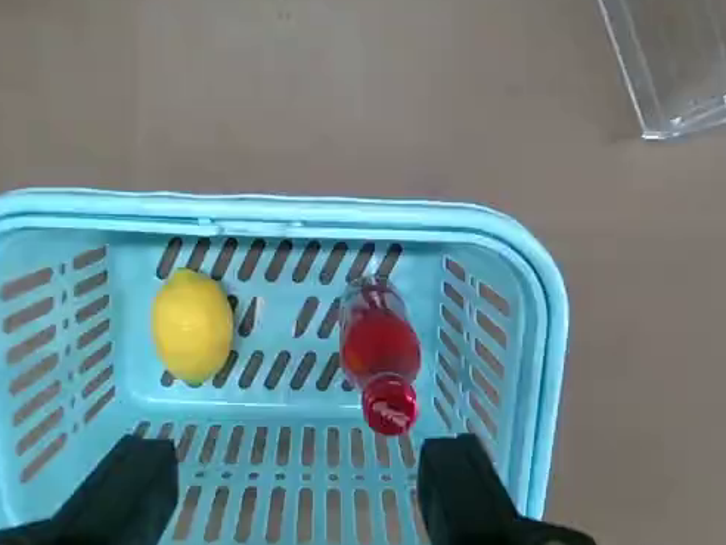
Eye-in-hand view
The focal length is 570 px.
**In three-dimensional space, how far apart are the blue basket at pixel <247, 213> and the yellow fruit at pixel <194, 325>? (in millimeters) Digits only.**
164

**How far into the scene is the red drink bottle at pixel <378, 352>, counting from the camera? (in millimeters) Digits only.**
337

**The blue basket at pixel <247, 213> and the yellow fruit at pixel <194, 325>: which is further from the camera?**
yellow fruit

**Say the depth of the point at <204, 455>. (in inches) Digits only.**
16.9

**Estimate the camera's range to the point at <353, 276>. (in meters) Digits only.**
0.464

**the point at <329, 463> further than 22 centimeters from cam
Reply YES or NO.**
YES

